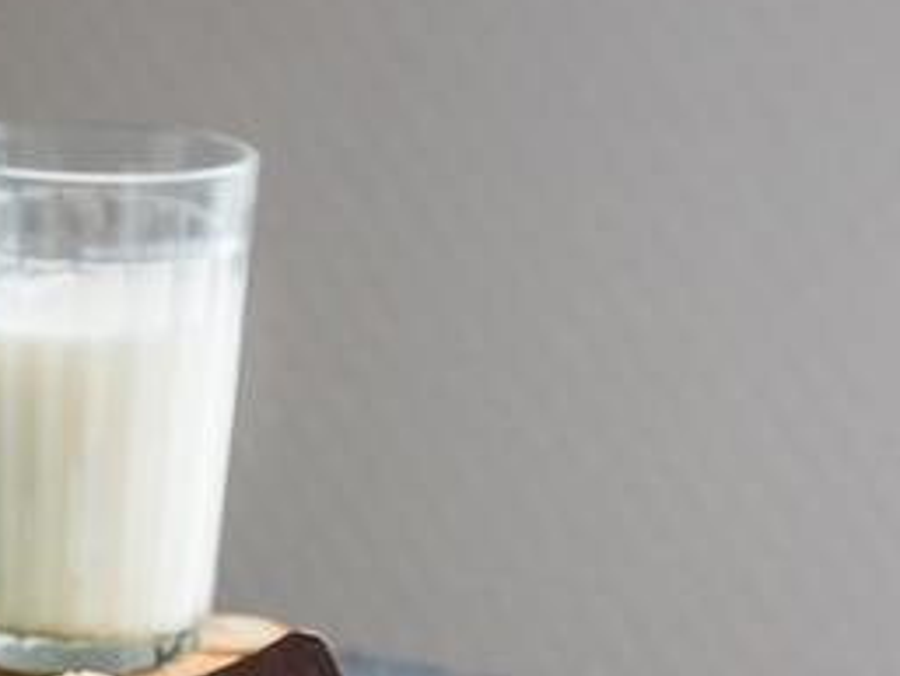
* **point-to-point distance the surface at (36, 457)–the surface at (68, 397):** 1.6cm
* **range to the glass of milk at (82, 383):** 105.6cm
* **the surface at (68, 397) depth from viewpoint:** 105.7cm
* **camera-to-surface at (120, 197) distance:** 105.0cm
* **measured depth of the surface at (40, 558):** 106.6cm
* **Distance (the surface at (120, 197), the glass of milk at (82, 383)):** 4.3cm
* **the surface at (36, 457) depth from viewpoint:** 106.1cm
